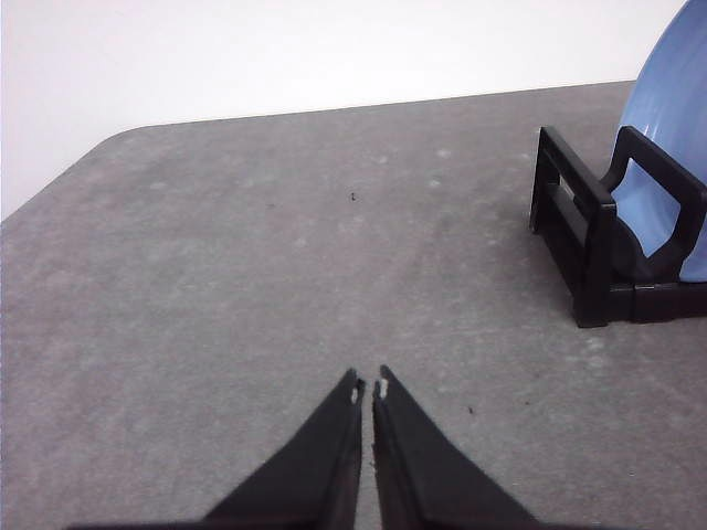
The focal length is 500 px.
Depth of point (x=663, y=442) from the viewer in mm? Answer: 228 millimeters
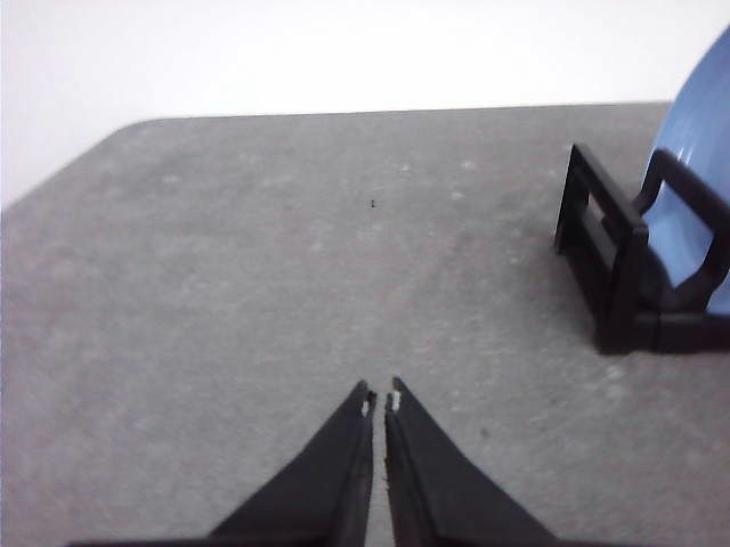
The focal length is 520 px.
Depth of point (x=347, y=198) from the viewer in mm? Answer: 480 millimeters
